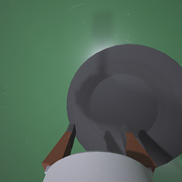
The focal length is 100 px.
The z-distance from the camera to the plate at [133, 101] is 0.195m.
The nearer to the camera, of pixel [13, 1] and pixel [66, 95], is pixel [66, 95].
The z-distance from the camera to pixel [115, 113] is 0.208m.
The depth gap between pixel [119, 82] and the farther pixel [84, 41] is 0.033m.
